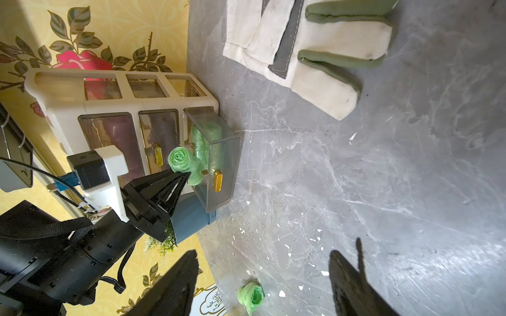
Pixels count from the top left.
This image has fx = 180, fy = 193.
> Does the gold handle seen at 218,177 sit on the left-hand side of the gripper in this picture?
Yes.
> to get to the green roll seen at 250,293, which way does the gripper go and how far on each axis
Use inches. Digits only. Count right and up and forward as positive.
[-0.8, -14.1, +7.0]
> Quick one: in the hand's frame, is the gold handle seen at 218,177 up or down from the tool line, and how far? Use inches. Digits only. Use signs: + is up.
-3.7
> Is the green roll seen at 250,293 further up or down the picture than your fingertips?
Down.
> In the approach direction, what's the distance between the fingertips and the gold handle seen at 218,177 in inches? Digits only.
9.0
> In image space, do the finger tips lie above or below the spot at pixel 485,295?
Above.
